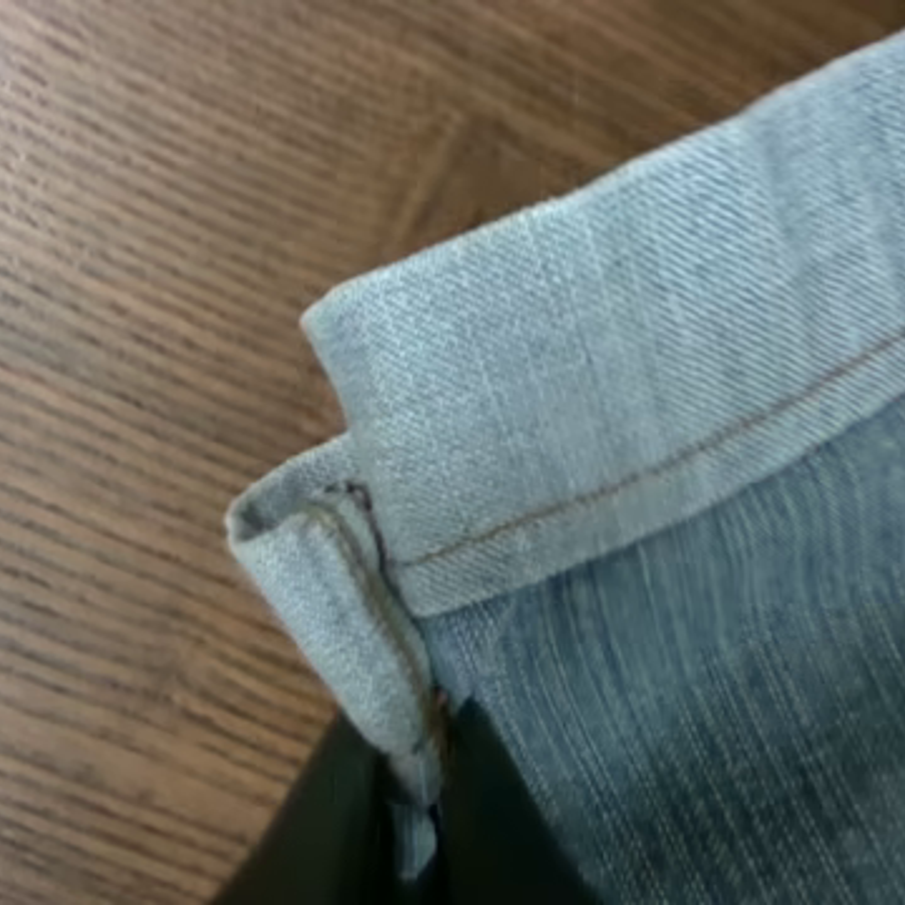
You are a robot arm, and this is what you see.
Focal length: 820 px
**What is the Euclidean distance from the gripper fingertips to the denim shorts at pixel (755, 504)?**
0.053 m

